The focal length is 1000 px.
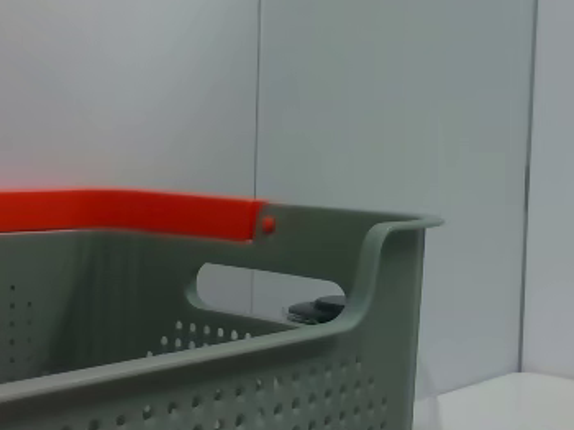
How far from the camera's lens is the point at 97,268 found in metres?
0.591

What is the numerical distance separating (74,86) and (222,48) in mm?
122

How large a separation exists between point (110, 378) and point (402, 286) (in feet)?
0.537

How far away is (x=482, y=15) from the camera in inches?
35.38

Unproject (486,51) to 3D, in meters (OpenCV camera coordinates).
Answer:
(0.180, -0.148, 0.908)

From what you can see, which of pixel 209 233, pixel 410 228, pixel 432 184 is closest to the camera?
pixel 410 228

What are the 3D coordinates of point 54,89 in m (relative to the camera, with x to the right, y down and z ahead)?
(-0.138, -0.075, 0.587)

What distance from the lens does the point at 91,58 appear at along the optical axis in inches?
23.75

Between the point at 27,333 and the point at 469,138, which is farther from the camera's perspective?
the point at 469,138

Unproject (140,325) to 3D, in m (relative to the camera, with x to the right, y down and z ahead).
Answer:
(-0.086, 0.065, 0.583)

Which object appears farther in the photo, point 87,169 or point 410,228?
point 87,169

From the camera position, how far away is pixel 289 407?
0.363m

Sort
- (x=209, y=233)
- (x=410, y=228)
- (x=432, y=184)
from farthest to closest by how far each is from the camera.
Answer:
1. (x=432, y=184)
2. (x=209, y=233)
3. (x=410, y=228)

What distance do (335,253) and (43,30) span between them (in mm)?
225

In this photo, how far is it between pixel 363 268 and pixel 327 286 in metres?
0.393

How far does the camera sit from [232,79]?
68.6 cm

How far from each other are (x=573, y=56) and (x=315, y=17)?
1.051 feet

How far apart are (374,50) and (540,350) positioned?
1.220 ft

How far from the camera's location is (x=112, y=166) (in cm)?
62.2

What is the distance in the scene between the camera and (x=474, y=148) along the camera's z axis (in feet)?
2.983

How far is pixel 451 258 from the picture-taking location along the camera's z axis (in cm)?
89.9

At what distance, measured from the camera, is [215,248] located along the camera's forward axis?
1.820 feet

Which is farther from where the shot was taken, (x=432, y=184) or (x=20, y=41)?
(x=432, y=184)
